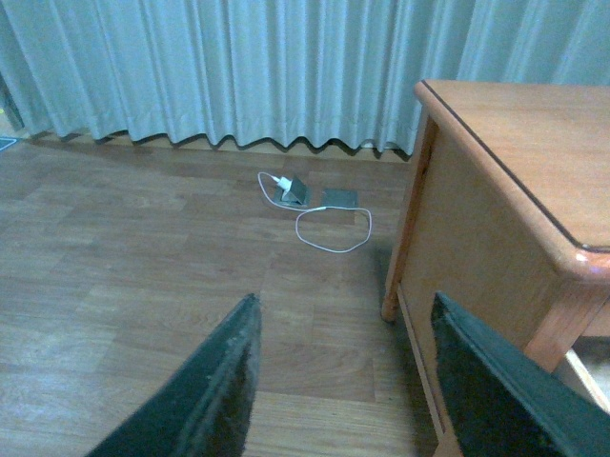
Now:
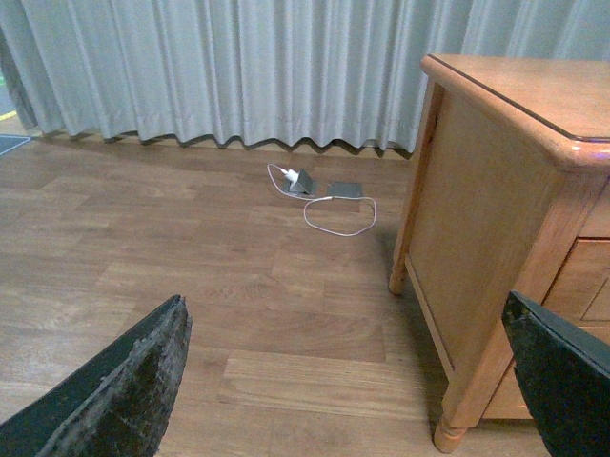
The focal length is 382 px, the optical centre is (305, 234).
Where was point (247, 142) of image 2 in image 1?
[240, 142]
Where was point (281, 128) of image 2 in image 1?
[275, 127]
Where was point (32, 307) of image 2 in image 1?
[8, 338]
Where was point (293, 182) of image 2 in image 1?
[285, 190]
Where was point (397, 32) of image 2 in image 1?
[396, 30]
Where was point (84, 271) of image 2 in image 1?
[64, 295]
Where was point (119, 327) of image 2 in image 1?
[98, 361]
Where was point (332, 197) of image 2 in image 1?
[326, 207]
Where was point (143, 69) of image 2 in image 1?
[130, 69]
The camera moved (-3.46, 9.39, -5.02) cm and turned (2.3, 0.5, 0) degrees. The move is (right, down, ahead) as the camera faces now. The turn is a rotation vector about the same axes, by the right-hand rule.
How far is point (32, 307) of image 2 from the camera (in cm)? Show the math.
Match in image 1: (8, 338)
Lens distortion: small
With the camera's turn undone = (8, 338) rotated by (-2.3, -0.5, 0) degrees = (-1, 355)
Parallax in y = 355 - 307 = 48 px
Pixels from centre = 355 - 234 = 121 px
Depth = (focal length · move down - pixels from centre · move ahead) / parallax = (382 · 9.39 - 121 · (-5.02)) / 48 = (3586.98 - (-607.42)) / 48 = 4194.4 / 48 = 87.4 cm
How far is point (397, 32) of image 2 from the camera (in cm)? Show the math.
Match in image 1: (396, 30)
Lens distortion: small
With the camera's turn undone = (396, 30) rotated by (-2.3, -0.5, 0) degrees = (391, 50)
Parallax in y = 50 - 32 = 18 px
Pixels from centre = 50 - 234 = -184 px
Depth = (focal length · move down - pixels from centre · move ahead) / parallax = (382 · 9.39 - (-184) · (-5.02)) / 18 = (3586.98 - 923.68) / 18 = 2663.3 / 18 = 148.0 cm
